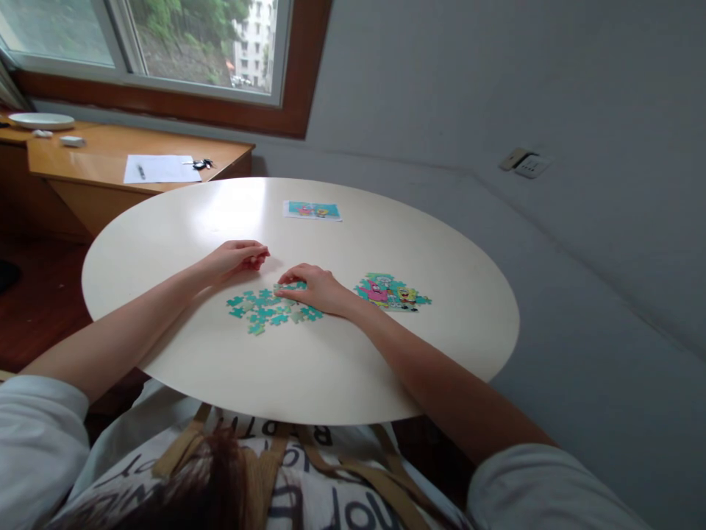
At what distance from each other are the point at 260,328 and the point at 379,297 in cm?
20.0

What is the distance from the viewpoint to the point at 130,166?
58.4cm

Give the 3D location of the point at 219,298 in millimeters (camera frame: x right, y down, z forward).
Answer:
(-187, 64, 299)

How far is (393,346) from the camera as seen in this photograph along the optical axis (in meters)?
0.284

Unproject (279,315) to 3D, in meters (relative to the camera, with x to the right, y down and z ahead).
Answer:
(-0.099, 0.094, 0.313)

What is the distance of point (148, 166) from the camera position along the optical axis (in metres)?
0.608

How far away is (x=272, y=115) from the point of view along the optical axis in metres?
1.010

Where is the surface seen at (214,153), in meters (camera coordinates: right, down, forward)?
(-0.534, -0.592, 0.830)

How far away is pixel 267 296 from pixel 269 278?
0.148 feet

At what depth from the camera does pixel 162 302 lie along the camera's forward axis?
21.9cm

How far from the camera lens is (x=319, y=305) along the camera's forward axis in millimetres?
310

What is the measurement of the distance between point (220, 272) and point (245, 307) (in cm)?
7.6

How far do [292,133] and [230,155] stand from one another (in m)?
0.414

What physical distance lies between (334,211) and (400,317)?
391 millimetres

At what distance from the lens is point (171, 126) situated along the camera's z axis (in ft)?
3.013

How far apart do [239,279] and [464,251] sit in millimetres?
530

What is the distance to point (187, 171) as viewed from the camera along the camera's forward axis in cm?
65.4

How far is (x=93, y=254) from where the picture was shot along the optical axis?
0.949 ft
